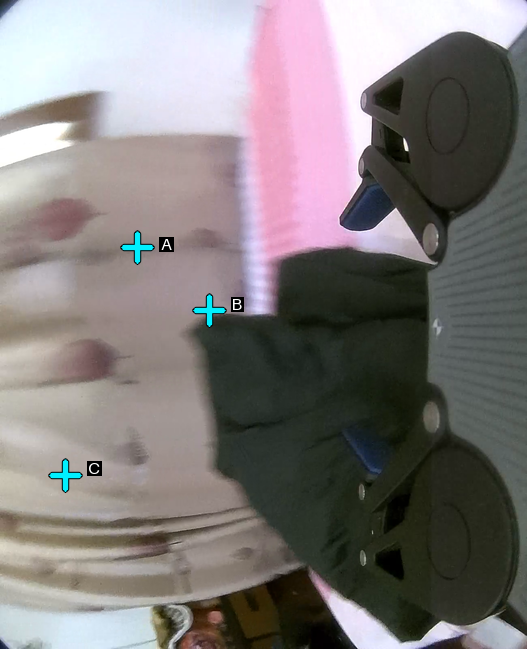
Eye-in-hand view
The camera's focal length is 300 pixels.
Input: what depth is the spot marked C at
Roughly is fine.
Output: 587 mm
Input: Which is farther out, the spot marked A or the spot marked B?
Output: the spot marked B
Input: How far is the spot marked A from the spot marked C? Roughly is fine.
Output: 628 mm
